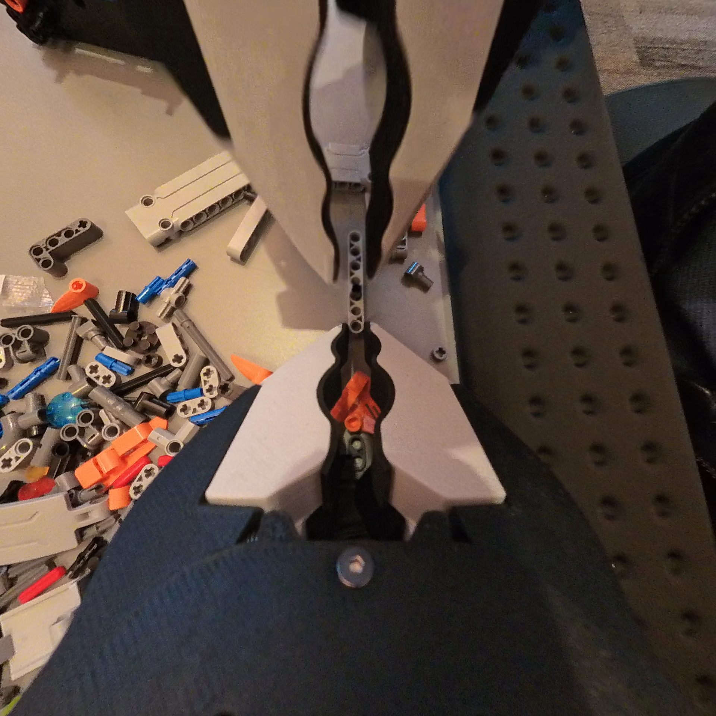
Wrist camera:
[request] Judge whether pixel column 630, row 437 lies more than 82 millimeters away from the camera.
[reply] yes
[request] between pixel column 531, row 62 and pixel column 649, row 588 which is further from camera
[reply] pixel column 531, row 62
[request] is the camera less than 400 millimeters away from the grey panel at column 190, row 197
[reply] yes
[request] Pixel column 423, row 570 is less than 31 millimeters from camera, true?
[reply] no
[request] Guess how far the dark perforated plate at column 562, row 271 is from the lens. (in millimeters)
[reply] 148 millimeters
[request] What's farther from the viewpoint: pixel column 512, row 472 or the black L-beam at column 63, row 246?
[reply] the black L-beam at column 63, row 246
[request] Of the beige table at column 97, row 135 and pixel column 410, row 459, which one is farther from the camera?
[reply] the beige table at column 97, row 135
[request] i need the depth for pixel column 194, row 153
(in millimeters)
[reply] 170 millimeters
